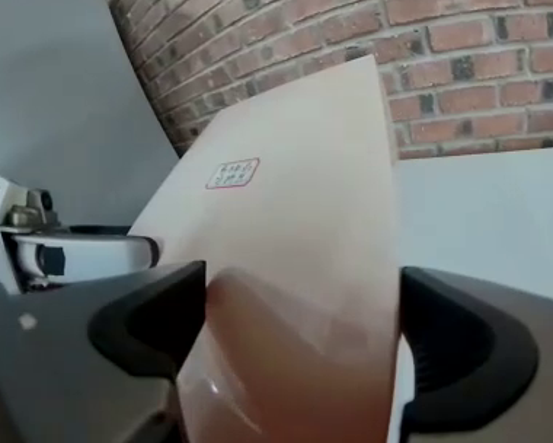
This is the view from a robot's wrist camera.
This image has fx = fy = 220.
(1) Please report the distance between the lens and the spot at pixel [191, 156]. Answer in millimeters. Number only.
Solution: 177
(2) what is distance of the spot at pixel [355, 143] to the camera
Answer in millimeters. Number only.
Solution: 98
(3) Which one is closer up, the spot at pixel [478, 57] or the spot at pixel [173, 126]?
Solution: spot at pixel [478, 57]
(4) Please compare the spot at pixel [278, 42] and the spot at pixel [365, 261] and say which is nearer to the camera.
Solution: spot at pixel [365, 261]
